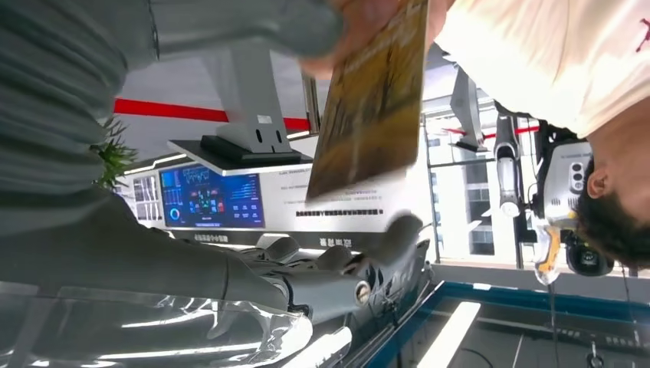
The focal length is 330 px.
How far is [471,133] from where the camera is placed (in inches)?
127.39

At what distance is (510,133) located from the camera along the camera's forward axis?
5.424 feet

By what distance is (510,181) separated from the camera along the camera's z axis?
5.294ft
